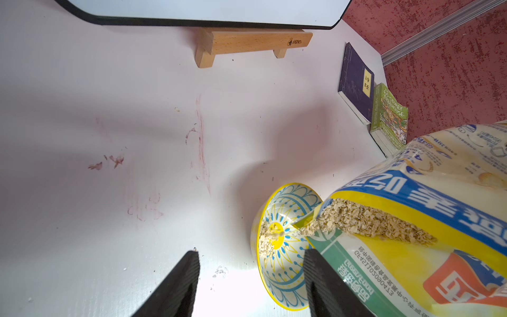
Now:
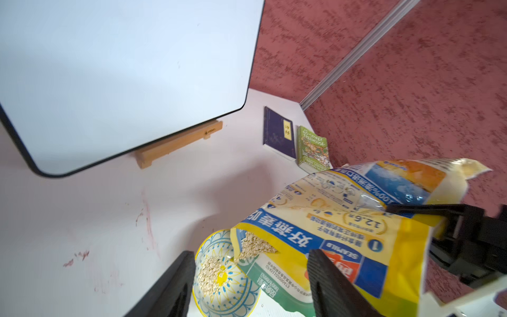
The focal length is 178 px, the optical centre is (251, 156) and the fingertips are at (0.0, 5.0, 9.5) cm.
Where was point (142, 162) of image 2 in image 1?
[205, 51]
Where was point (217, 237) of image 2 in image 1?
[288, 190]
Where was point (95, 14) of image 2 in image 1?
out of view
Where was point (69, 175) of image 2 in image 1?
[105, 22]
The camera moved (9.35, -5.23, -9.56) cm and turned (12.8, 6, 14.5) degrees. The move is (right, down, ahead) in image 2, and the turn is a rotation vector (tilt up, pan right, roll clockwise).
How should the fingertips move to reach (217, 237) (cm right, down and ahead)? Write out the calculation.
Match in image 1: (288, 190)
Lens distortion: small
With the camera's turn undone = (288, 190) rotated by (-12.8, -6, -14.5) degrees = (284, 223)
Disparity in x = 284 − 217 = 67 px
Pixels from centre = 284 − 251 = 33 px
Depth = (focal length × move right − pixels from centre × move ahead) ÷ disparity = (178 × 9.35 − 33 × (-9.56)) ÷ 67 = (1664.3 − (-315.48)) ÷ 67 = 1979.78 ÷ 67 = 29.5 cm
Right of the camera ≈ -5.7 cm
Down from the camera ≈ 12.5 cm
Offset = (right, down, depth) − fingertips = (-5.7, 12.5, 29.5) − (0.0, 5.0, 9.5) = (-5.7, 7.5, 20.0) cm
Is that point where the fingertips would close? no
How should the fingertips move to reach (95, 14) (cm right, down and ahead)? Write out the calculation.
Match in image 1: out of view, so can't triangulate
Depth by eye ≈ 18.1 cm
Right of the camera ≈ -15.9 cm
Down from the camera ≈ -13.6 cm
Offset = (right, down, depth) − fingertips = (-15.9, -13.6, 18.1) − (0.0, 5.0, 9.5) = (-15.9, -18.6, 8.6) cm
Is that point where the fingertips would close? no
